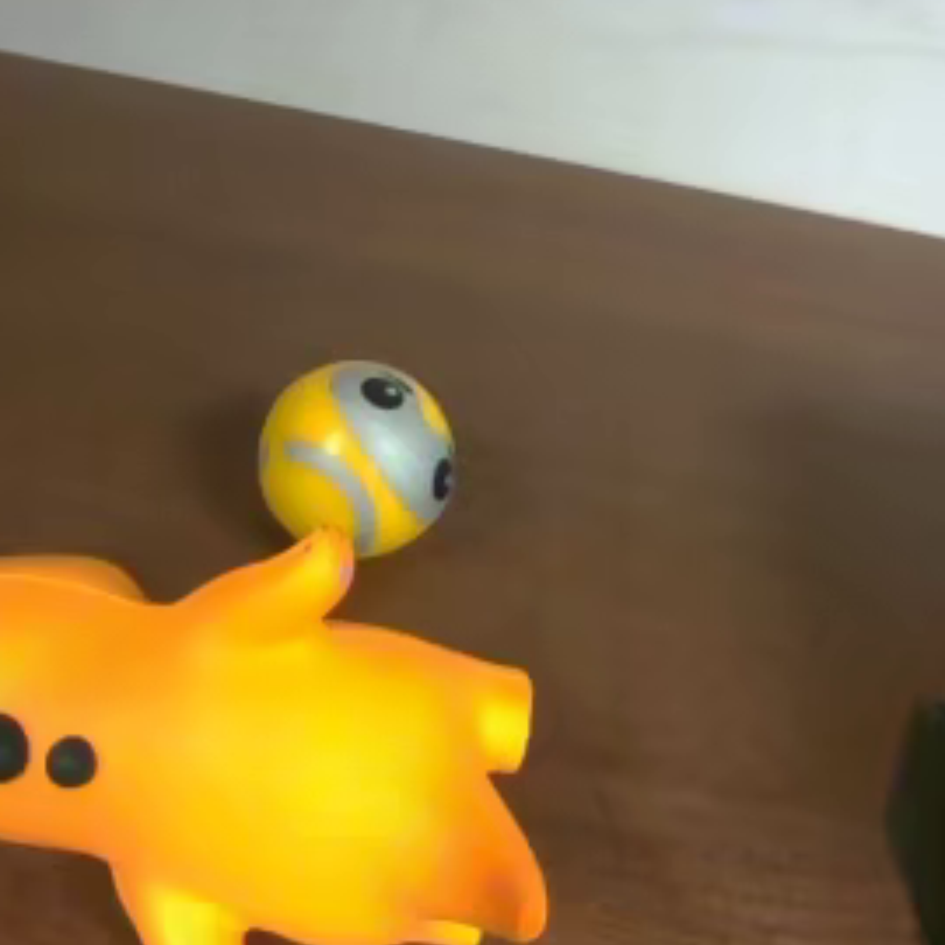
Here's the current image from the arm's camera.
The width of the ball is five centimetres.
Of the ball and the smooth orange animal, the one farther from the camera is the ball.
